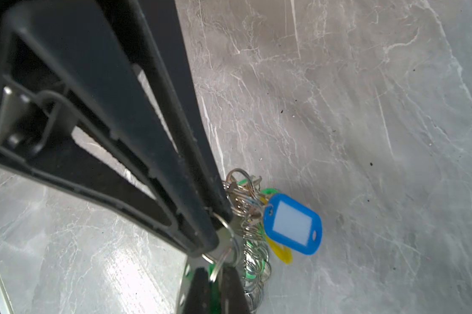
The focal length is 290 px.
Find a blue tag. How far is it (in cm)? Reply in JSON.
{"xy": [291, 223], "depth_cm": 14.9}
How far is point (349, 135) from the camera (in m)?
0.26
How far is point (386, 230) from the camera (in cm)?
22.6
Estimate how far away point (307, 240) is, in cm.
15.4
